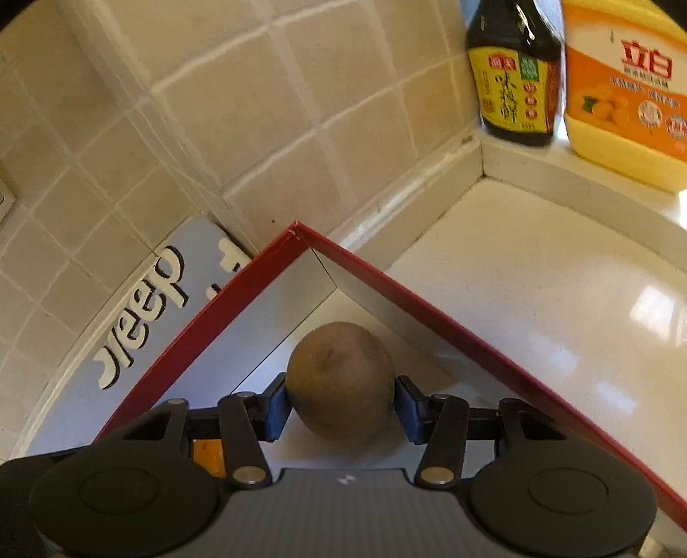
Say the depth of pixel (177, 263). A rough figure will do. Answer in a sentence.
In camera coordinates, pixel (177, 263) has a depth of 11 inches.
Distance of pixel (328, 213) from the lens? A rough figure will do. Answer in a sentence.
Measured from the camera, pixel (328, 213) is 9 inches away.
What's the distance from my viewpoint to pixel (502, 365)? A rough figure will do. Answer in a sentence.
The camera sees pixel (502, 365) at a depth of 4 inches.
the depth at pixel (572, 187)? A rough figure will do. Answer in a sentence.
Pixel (572, 187) sits 9 inches from the camera.
